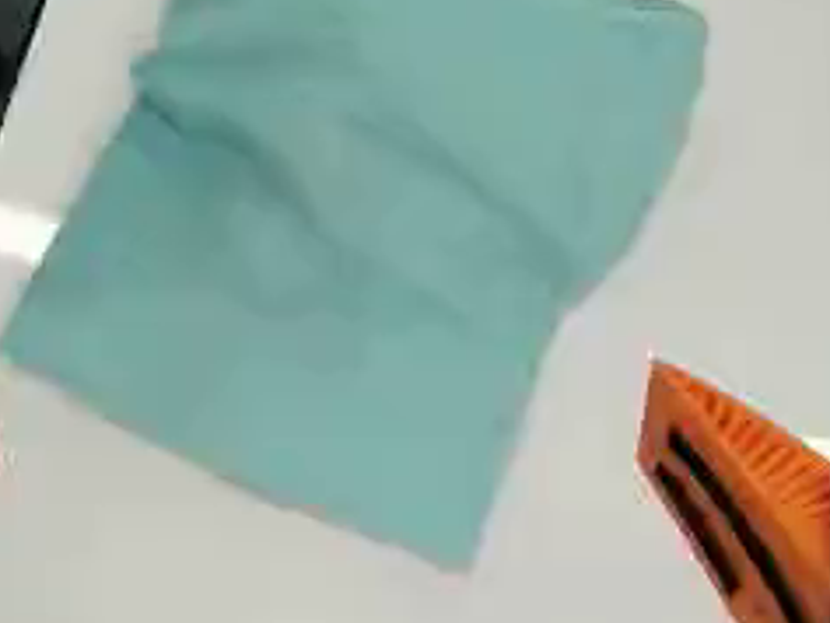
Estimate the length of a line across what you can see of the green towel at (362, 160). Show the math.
True size ≈ 16.9 cm
Edge pixels: (149, 54), (597, 278)
Size in pixels = √((597 - 149)² + (278 - 54)²) = 501 px
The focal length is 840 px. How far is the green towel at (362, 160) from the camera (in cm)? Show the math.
Distance = focal length · true size / size in pixels = 840 · 16.9 / 501 = 28.3 cm
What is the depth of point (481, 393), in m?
0.270
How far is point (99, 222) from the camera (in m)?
0.261
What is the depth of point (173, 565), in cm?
24.5
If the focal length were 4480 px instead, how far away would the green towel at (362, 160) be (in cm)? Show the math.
Distance = focal length · true size / size in pixels = 4480 · 16.9 / 501 = 151.1 cm
